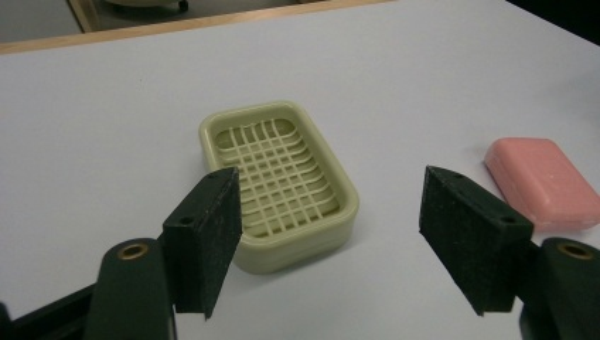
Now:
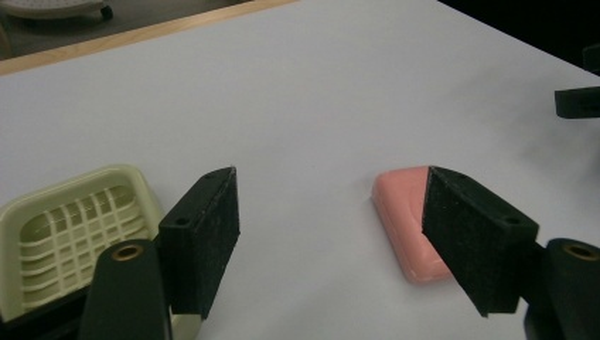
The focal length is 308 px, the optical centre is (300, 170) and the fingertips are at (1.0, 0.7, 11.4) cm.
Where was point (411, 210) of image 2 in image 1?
[530, 168]
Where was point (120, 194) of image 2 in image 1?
[282, 126]
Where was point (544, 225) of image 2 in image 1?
out of view
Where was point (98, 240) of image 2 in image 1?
[270, 155]
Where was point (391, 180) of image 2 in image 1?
[509, 145]
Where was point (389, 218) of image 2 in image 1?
[507, 174]
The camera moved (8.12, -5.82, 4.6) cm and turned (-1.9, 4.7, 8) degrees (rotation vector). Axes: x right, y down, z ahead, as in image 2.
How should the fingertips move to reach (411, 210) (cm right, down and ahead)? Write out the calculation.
Match in image 1: (530, 168)
Lens distortion: small
Without the rotation = (530, 168) rotated by (1.9, -4.7, -8) degrees = (490, 130)
Disparity in y = 130 - 210 = -80 px
Pixels from centre = 130 - 170 = -40 px
Depth = (focal length * move down - pixels from centre * move ahead) / disparity = (308 * (-5.82) - (-40) * 4.6) / (-80) = (-1792.56 - (-184)) / (-80) = -1608.56 / (-80) = 20.1 cm
Right of the camera = (x - centre x) * depth / focal length = (411 - 300) * 20.1 / 308 = 7.2 cm
Down from the camera = (y - centre y) * depth / focal length = (210 - 170) * 20.1 / 308 = 2.6 cm
From the fingertips = (right, down, depth) - fingertips = (7.2, 2.6, 20.1) - (1.0, 0.7, 11.4) = (6.2, 1.9, 8.7) cm
Between the fingers? no
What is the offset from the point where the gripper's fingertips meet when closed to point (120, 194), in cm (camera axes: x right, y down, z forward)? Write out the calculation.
Match in image 1: (282, 126)
Lens distortion: small
Without the rotation = (282, 126) rotated by (1.9, -4.7, -8) degrees = (250, 120)
Disparity in x = 250 - 120 = 130 px
Pixels from centre = 250 - 300 = -50 px
Depth = (focal length * move right - pixels from centre * move ahead) / disparity = (308 * 8.12 - (-50) * 4.6) / 130 = (2500.96 - (-230)) / 130 = 2730.96 / 130 = 21.0 cm
Right of the camera = (x - centre x) * depth / focal length = (120 - 300) * 21.0 / 308 = -12.3 cm
Down from the camera = (y - centre y) * depth / focal length = (194 - 170) * 21.0 / 308 = 1.6 cm
From the fingertips = (right, down, depth) - fingertips = (-12.3, 1.6, 21.0) - (1.0, 0.7, 11.4) = (-13.3, 0.9, 9.6) cm
Between the fingers? no
